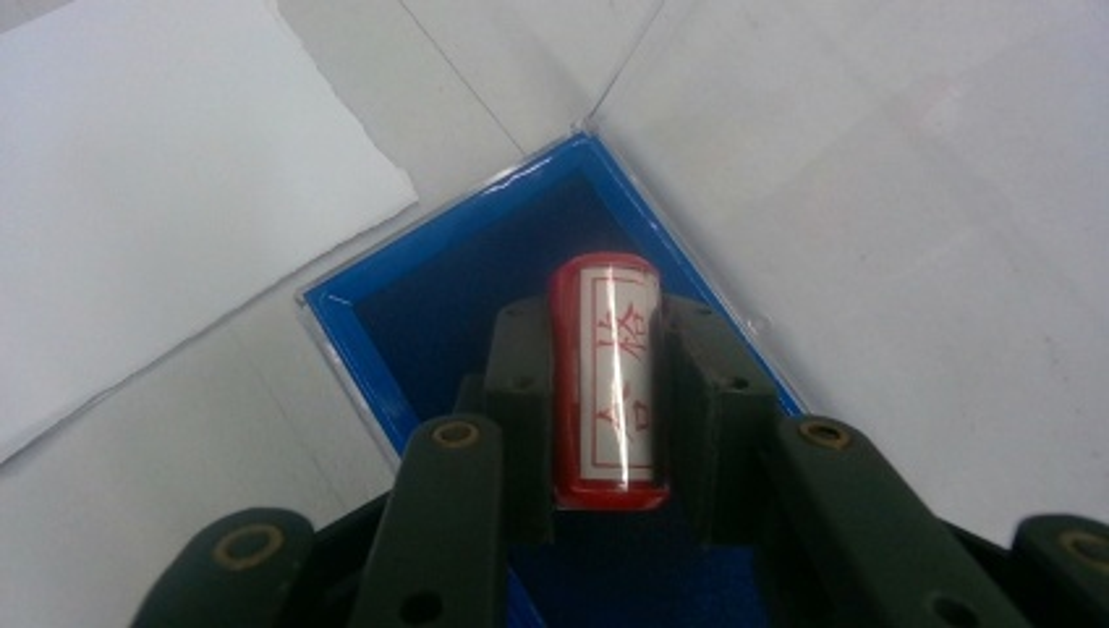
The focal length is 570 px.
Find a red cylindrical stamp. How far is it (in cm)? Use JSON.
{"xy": [605, 294], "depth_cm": 9.4}
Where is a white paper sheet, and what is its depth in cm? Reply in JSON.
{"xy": [194, 168], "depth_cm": 15.5}
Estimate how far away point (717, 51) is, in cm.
17.6
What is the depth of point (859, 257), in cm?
16.1
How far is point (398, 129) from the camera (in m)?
0.162
